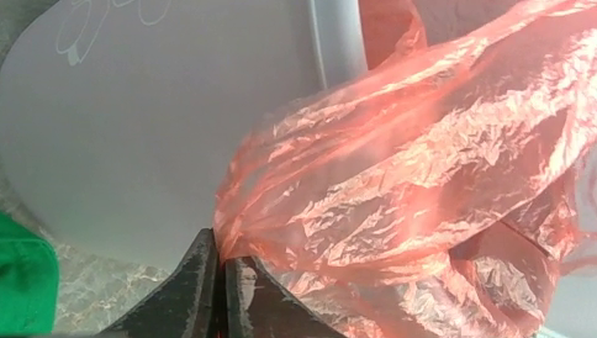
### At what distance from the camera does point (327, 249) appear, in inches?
Close to 5 in.

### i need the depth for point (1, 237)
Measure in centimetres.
It's 30 cm away.

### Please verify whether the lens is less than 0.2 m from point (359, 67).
yes

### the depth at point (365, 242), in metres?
Somewhere near 0.14 m.

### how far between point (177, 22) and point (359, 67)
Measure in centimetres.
About 8 cm, straight-line.

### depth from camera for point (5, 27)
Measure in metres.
0.32 m from the camera.

